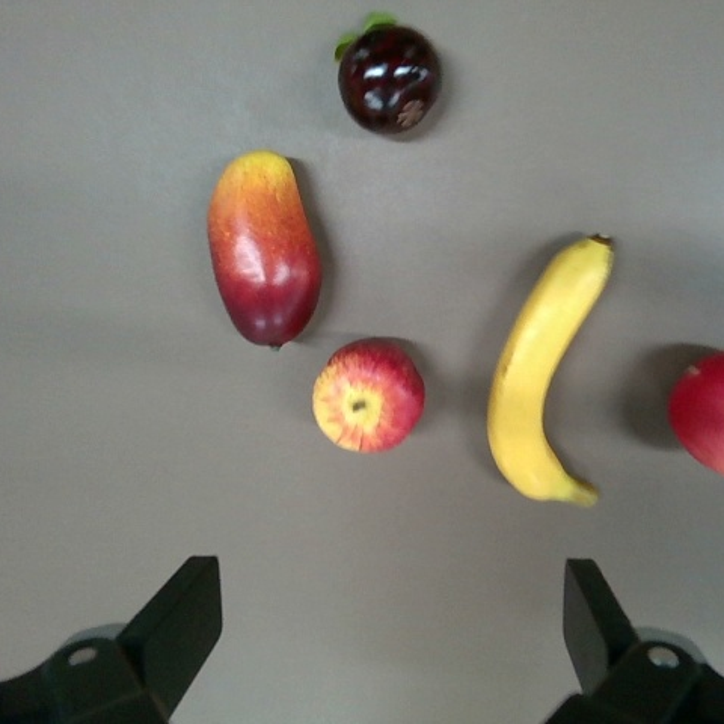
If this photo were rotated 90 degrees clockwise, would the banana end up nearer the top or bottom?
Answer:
Bottom
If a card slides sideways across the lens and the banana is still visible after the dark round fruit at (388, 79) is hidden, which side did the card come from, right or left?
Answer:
Left
